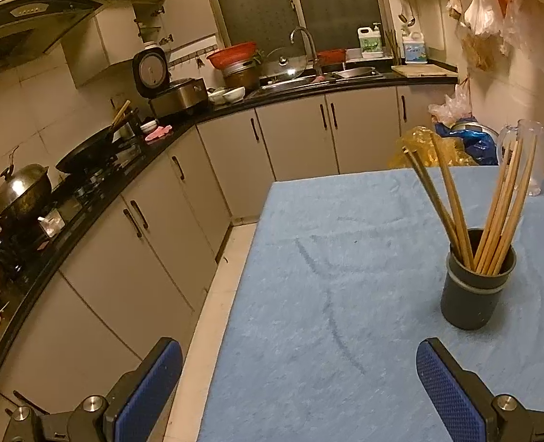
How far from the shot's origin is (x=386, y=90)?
1.30 meters

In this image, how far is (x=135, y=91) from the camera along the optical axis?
176.8cm

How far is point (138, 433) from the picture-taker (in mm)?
66

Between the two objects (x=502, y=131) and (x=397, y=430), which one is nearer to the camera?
(x=397, y=430)

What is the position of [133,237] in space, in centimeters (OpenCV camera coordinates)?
(-51.9, 4.7, 101.3)

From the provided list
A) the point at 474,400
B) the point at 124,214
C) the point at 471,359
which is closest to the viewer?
the point at 474,400

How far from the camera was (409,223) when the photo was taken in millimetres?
473

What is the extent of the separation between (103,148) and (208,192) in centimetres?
69.5

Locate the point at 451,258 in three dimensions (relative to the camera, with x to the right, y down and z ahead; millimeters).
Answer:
(189, 35, 267)

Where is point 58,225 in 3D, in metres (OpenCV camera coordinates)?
(-0.671, -0.010, 0.743)

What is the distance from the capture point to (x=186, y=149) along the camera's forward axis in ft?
4.79

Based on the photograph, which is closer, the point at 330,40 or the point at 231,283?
the point at 231,283

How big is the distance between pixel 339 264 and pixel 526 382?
319 millimetres

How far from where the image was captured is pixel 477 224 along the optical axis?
0.42 metres

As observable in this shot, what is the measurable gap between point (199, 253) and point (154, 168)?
51.8 centimetres

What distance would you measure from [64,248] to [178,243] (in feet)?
2.09

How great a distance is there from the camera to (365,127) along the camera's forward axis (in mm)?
1438

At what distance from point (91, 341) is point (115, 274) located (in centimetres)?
24.7

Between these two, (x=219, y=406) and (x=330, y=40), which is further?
(x=330, y=40)

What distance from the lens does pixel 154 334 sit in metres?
1.03

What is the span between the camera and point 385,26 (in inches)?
60.29

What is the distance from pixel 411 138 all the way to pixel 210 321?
3.866 feet

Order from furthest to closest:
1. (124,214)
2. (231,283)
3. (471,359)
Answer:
(231,283) > (124,214) > (471,359)
